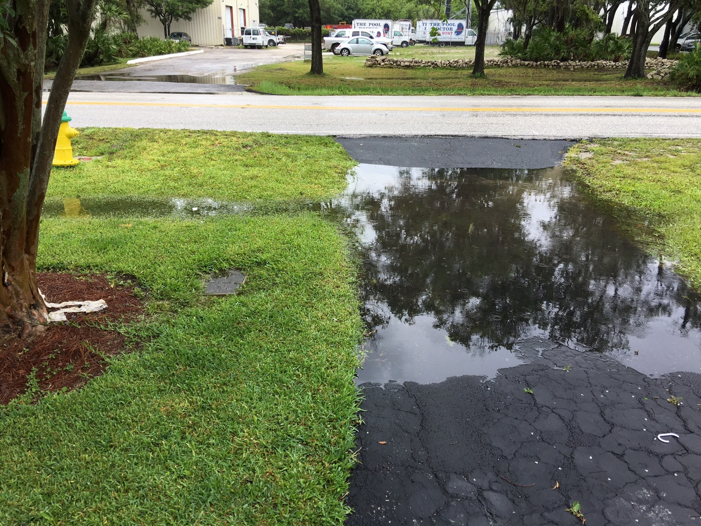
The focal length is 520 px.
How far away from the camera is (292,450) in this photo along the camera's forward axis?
276 centimetres

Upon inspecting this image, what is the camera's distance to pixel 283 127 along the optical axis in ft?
36.0

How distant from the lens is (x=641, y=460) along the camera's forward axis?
2801 millimetres

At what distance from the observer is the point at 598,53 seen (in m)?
25.4

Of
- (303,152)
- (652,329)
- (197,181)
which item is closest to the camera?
(652,329)

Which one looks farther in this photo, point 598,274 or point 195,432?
point 598,274

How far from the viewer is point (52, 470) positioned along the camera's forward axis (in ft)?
8.60

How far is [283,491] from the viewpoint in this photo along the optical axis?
2.52m

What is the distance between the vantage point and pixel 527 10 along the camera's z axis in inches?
1095

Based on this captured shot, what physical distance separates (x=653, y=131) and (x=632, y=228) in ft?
20.3

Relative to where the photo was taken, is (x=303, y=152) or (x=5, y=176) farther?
(x=303, y=152)

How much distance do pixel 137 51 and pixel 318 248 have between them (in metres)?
29.9

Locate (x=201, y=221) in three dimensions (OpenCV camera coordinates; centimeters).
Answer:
(-175, -49, 612)

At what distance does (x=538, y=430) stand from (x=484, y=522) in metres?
0.76

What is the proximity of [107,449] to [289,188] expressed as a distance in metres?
5.06

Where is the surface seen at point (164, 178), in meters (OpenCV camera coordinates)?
(-2.77, -1.25, 7.75)

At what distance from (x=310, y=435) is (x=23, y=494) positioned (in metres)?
1.40

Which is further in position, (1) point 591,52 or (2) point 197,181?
(1) point 591,52

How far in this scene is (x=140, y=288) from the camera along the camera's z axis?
445 centimetres

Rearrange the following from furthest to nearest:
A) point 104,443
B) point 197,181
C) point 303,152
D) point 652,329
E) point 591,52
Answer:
point 591,52 → point 303,152 → point 197,181 → point 652,329 → point 104,443

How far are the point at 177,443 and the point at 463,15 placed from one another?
55.1 meters

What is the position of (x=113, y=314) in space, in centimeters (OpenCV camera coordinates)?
(-183, 40, 402)

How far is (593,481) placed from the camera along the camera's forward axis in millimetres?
2666
